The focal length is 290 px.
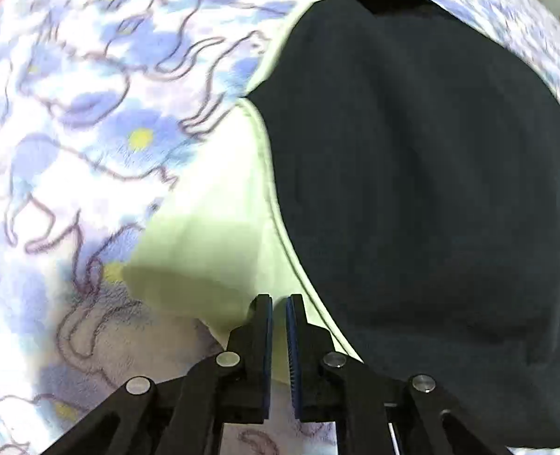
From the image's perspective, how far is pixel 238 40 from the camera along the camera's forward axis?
21.0 centimetres

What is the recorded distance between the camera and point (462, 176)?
0.523 feet

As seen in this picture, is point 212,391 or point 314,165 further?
point 314,165

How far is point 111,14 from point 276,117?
0.773 feet

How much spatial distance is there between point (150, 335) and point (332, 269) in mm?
109

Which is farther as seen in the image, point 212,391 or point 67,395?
point 67,395

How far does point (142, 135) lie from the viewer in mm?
174

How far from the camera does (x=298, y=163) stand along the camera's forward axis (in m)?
0.15

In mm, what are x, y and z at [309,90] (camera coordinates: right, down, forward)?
(19, -86, 165)

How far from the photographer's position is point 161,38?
0.649 ft

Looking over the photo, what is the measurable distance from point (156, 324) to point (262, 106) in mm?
143

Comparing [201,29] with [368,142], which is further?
[201,29]

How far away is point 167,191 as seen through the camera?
0.555ft

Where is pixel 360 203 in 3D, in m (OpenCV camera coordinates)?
(0.045, -0.013, 0.154)

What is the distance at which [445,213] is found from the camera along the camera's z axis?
0.15 meters

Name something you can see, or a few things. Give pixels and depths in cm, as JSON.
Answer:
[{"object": "green sleeve", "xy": [207, 250], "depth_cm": 13.9}, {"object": "large black garment", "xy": [451, 204], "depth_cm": 15.5}]

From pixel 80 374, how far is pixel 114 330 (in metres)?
0.04

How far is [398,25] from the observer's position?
0.608 ft
